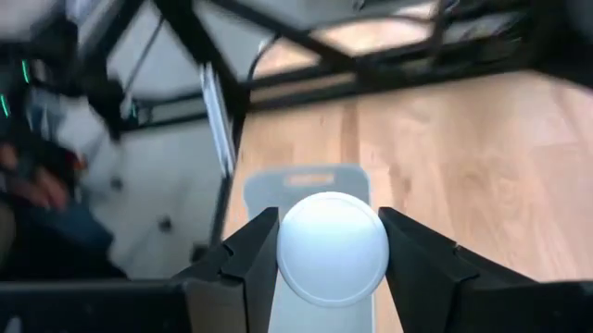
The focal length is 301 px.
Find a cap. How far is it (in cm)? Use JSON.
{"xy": [333, 250], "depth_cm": 9.1}
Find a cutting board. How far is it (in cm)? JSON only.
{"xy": [305, 183], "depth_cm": 31.2}
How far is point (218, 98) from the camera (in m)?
0.427
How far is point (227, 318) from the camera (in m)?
0.051
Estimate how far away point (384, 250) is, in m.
0.091
